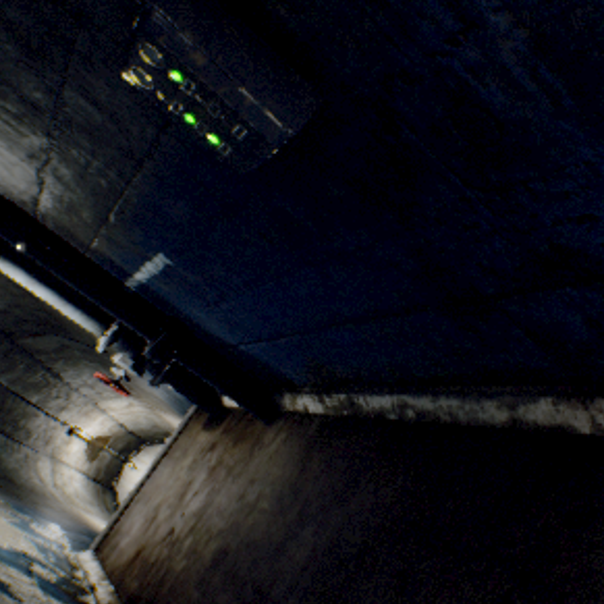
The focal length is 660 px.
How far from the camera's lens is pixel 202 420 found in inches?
244

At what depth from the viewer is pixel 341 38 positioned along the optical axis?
1.36 metres

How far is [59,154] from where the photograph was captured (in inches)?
119

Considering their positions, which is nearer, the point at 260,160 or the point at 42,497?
the point at 260,160

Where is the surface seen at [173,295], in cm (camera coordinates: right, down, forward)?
(-70, -3, 396)

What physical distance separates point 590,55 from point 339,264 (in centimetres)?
132

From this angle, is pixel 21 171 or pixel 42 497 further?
pixel 42 497

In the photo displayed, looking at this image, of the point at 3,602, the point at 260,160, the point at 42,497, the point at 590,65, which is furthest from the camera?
the point at 42,497

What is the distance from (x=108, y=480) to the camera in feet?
36.3

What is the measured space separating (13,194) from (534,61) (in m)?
3.54

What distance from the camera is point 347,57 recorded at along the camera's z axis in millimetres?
1397

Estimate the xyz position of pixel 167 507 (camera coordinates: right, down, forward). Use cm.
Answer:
(-99, 158, 530)

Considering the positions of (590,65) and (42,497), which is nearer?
(590,65)

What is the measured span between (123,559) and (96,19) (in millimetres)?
4447

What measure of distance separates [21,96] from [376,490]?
2.12m

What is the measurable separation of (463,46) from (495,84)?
9 centimetres

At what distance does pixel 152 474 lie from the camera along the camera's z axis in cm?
634

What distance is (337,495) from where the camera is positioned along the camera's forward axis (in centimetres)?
320

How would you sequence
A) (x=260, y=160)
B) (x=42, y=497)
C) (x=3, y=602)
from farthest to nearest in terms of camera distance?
(x=42, y=497)
(x=3, y=602)
(x=260, y=160)

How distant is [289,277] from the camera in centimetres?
265

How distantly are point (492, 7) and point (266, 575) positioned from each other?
2.87 metres

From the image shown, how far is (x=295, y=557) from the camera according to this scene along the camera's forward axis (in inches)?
123

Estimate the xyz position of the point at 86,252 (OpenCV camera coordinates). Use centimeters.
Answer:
(-126, -30, 426)
